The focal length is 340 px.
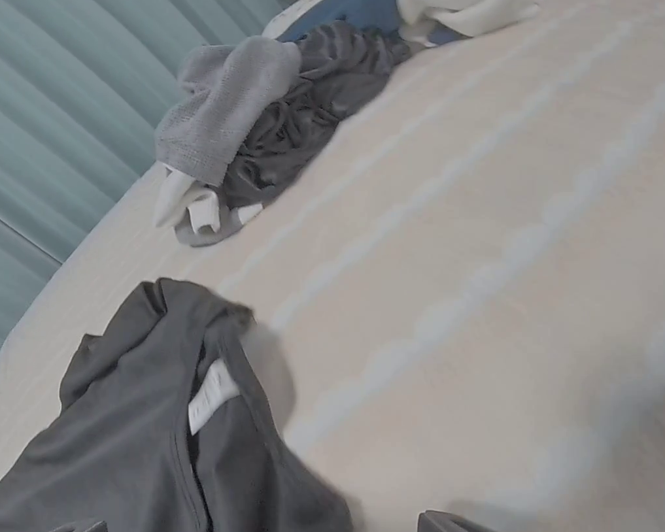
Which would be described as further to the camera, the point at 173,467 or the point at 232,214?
the point at 232,214

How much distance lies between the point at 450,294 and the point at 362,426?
71 millimetres

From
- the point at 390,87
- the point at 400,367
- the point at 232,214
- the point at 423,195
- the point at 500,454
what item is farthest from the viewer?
the point at 390,87

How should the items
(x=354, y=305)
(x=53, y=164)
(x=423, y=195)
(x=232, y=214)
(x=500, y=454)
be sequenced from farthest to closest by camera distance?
(x=53, y=164)
(x=232, y=214)
(x=423, y=195)
(x=354, y=305)
(x=500, y=454)

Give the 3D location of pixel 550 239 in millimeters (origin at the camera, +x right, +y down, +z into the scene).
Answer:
(99, -16, 149)

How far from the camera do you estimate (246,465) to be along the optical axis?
0.13m

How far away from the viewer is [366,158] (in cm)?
28.1

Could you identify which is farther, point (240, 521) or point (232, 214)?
point (232, 214)

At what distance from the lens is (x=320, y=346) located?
0.17m

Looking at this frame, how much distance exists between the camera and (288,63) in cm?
31.1

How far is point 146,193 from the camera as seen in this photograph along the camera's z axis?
767mm

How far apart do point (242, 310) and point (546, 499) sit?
0.613 feet

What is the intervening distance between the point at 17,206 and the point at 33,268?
1.102 ft

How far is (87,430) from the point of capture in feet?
0.69

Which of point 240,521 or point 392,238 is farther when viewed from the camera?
point 392,238

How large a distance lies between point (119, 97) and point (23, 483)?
147.5 cm

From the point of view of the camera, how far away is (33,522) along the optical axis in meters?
0.17

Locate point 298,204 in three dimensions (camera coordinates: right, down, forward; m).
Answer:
(-0.027, -0.051, 0.287)

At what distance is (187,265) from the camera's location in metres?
0.33

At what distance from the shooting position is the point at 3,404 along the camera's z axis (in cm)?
47.1

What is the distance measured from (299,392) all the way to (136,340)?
0.598ft

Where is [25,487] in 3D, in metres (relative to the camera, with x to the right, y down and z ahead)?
(-0.321, 0.220, 0.210)
